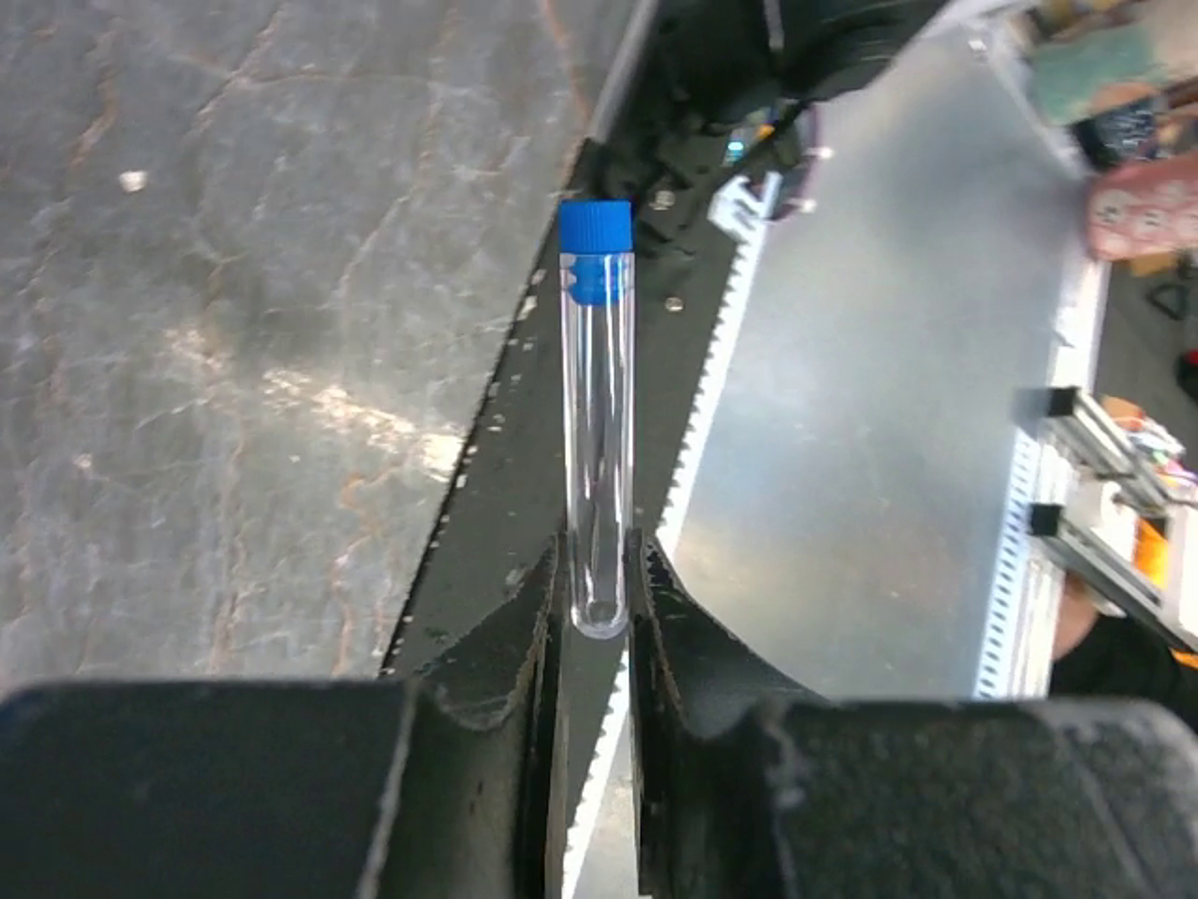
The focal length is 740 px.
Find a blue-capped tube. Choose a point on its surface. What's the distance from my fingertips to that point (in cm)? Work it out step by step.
Where the fingertips would meet: pixel (601, 544), depth ≈ 14.9 cm
Blue-capped tube: pixel (592, 225), depth ≈ 12.0 cm
Ahead = object depth − fingertip depth = 12.0 − 14.9 = -2.9 cm
Right of the fingertips ≈ -0.1 cm
Down from the fingertips ≈ -5.6 cm
Distance = √(ahead² + right² + down²) = √((-2.9)² + (-0.1)² + (-5.6)²) = 6.3 cm
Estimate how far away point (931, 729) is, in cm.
3.3
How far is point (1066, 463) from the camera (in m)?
0.68
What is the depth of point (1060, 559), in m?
0.65
